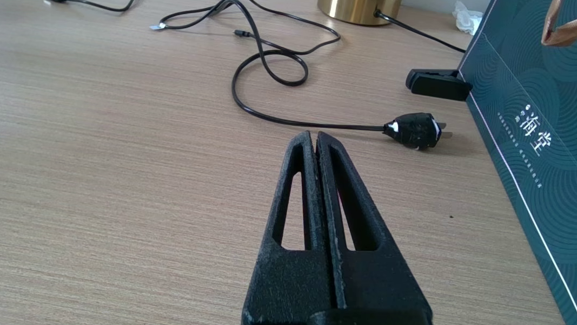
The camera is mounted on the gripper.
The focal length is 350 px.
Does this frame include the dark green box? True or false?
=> True.
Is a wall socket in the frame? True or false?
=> False.
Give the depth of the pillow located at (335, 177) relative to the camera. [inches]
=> Not in view.
